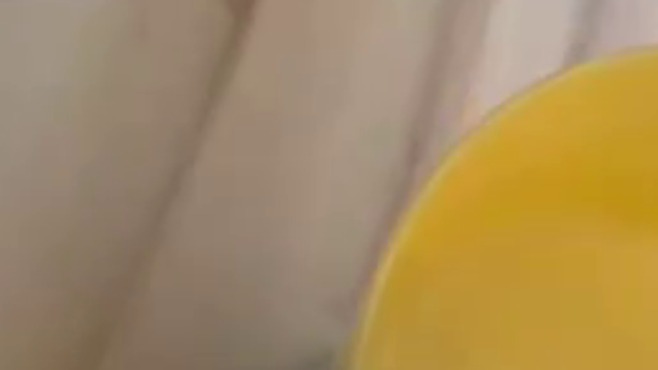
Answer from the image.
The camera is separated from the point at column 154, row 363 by 8.8 in.
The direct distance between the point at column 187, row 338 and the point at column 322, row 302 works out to 1.9 in.
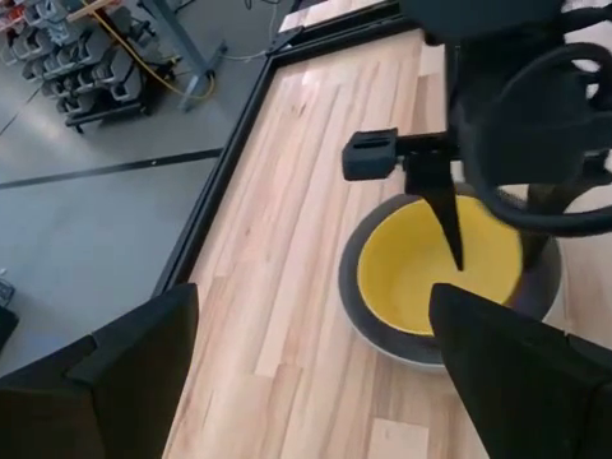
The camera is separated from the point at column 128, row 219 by 89.4 in.
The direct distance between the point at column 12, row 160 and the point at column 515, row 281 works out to 174.2 in.
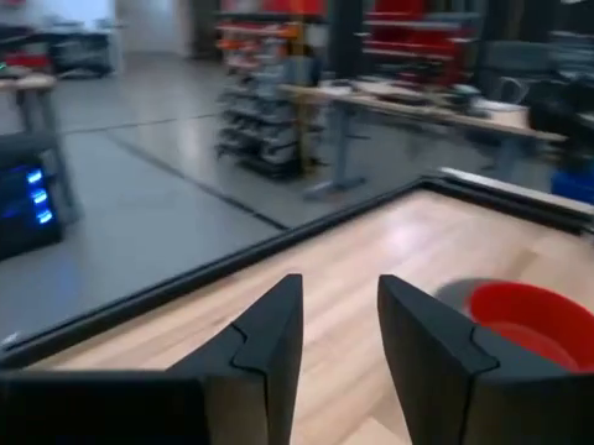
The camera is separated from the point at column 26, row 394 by 1.4 in.
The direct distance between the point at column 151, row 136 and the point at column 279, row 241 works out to 164.2 in.
